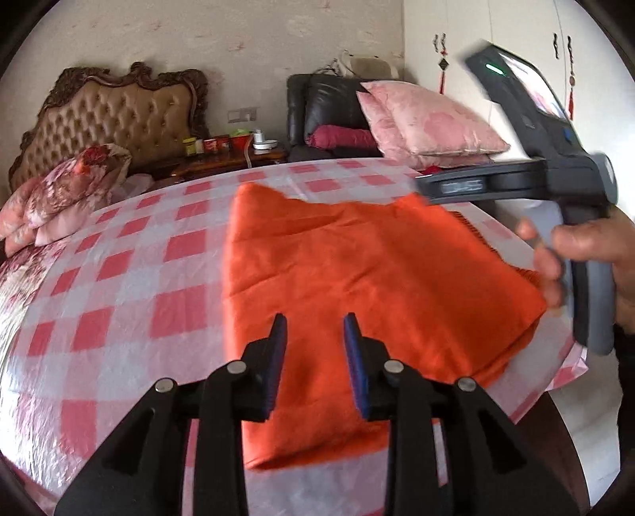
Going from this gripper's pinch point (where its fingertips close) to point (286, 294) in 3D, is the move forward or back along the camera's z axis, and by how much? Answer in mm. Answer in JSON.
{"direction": "forward", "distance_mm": 52}

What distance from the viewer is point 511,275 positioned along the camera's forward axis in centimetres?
17.1

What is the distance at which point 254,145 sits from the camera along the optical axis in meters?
1.162

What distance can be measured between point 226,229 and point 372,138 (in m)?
0.937

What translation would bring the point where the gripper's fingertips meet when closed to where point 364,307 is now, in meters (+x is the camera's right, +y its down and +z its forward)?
(0.034, -0.002, 0.039)

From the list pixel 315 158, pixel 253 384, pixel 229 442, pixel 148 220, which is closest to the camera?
pixel 229 442

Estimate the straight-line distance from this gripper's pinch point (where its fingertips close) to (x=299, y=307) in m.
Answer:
0.045

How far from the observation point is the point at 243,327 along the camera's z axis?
0.164 metres

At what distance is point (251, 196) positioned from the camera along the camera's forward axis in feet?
0.857

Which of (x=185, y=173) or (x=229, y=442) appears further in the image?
(x=185, y=173)

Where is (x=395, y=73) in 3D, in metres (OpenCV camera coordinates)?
(0.460, -1.096, 1.066)

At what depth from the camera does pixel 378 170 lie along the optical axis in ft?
1.650

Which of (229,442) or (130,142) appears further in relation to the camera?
(130,142)

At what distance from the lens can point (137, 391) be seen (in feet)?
0.423

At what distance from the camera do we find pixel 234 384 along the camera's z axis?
0.068 meters

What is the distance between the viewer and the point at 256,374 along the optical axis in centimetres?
7.4

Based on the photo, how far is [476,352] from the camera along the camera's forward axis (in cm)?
12.3

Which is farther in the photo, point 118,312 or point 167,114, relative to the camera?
point 167,114

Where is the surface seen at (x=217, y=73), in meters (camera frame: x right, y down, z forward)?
(-0.599, -1.132, 1.060)

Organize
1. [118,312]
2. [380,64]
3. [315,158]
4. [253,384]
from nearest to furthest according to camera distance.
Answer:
[253,384]
[118,312]
[315,158]
[380,64]

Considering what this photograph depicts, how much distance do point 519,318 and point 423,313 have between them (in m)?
0.087

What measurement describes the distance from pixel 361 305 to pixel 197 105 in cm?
152.8

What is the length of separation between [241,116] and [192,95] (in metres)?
0.355

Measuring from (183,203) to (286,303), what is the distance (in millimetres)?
324

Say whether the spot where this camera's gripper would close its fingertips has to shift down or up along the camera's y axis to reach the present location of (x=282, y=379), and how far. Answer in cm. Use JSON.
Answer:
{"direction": "down", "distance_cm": 3.4}

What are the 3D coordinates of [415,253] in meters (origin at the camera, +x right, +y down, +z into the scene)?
(0.092, -0.007, 0.217)

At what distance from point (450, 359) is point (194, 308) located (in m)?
0.205
